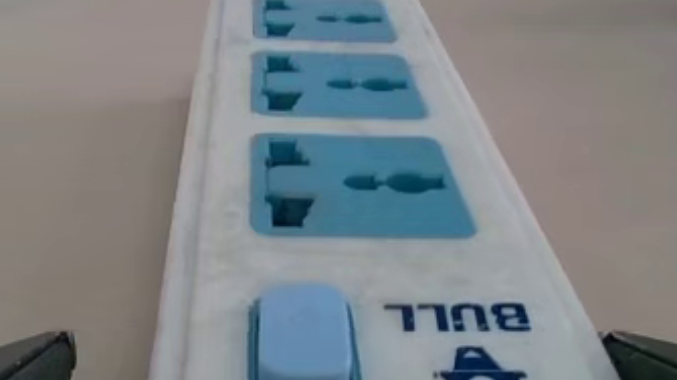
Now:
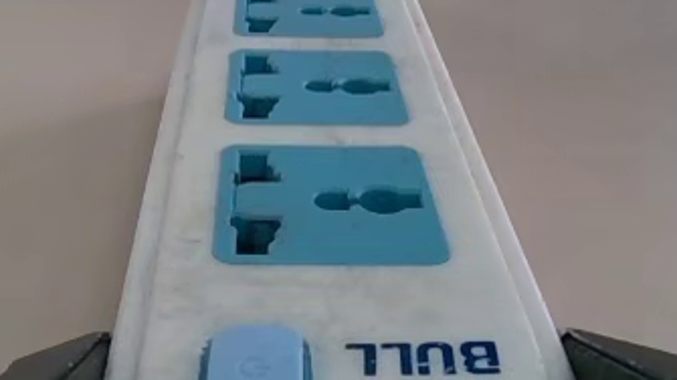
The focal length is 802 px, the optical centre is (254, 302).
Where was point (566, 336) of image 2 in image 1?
on the gripper
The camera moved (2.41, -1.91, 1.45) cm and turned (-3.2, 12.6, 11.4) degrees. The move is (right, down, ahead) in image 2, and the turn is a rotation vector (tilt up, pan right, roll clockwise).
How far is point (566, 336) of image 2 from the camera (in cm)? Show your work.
Match in image 1: it moves with the camera, so can't triangulate
Estimated depth ≈ 10.0 cm
